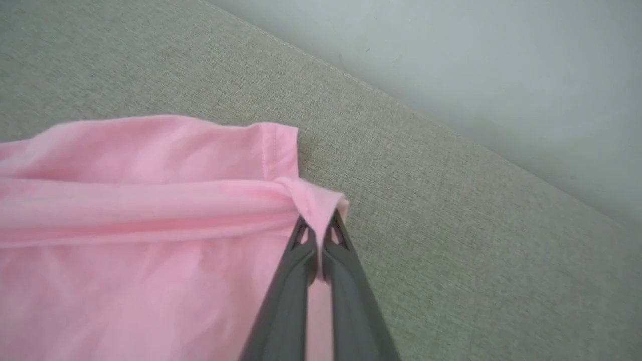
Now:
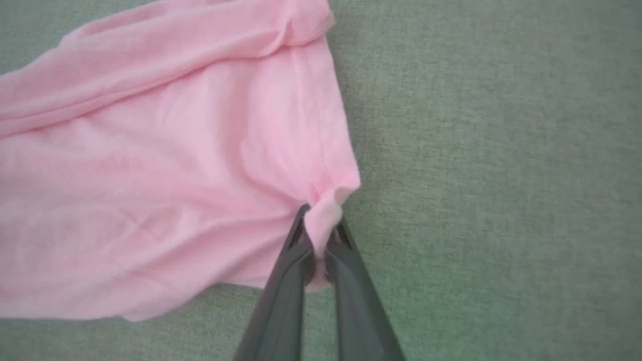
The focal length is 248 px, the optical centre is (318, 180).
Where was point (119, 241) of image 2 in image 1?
out of view
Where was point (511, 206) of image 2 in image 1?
out of view
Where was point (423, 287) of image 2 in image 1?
out of view
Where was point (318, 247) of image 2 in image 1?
moved
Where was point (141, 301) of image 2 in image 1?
out of view
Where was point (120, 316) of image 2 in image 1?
out of view
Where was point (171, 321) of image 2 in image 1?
out of view
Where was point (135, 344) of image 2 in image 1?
out of view
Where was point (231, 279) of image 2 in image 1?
out of view
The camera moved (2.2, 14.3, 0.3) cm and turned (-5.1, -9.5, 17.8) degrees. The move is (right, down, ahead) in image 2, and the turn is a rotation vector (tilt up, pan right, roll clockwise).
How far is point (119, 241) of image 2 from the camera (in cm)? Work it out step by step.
In image 1: out of view, so can't triangulate
Estimated depth ~ 10.4 cm
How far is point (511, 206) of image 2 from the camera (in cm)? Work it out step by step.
In image 1: out of view, so can't triangulate
Estimated depth ~ 10.3 cm
